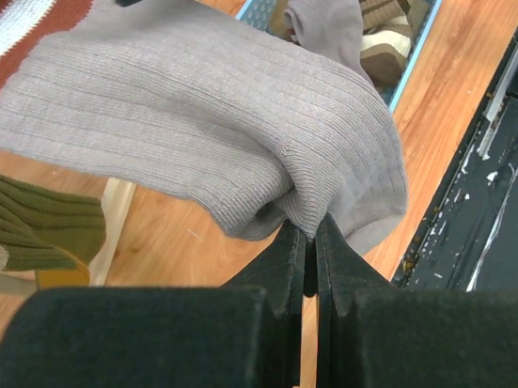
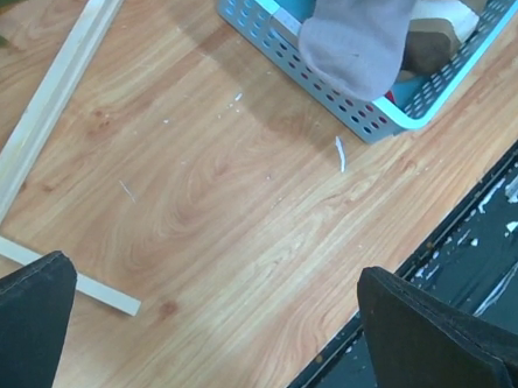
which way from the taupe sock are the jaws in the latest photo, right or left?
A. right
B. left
B. left
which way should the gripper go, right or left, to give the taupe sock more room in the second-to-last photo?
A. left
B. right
B. right
